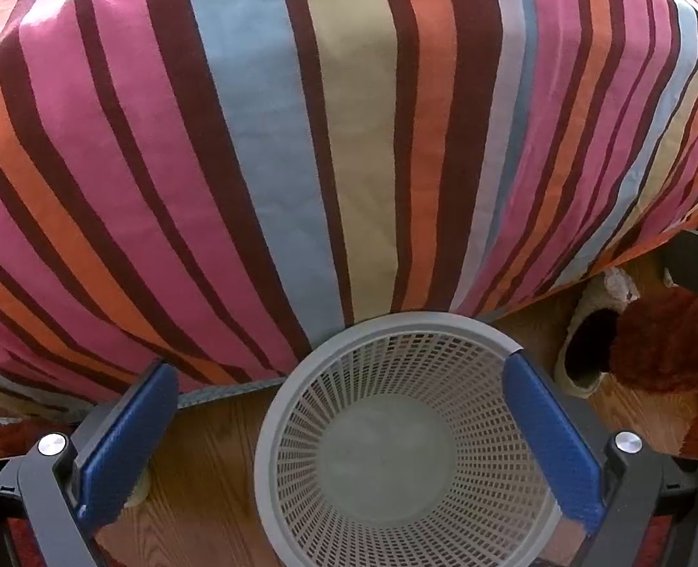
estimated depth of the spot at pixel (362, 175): 17.3 cm
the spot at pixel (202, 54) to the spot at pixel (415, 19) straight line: 7.6 cm
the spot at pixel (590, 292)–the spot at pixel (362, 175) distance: 47.7 cm
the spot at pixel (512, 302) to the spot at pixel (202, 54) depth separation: 28.4 cm
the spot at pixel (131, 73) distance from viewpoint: 10.4 cm
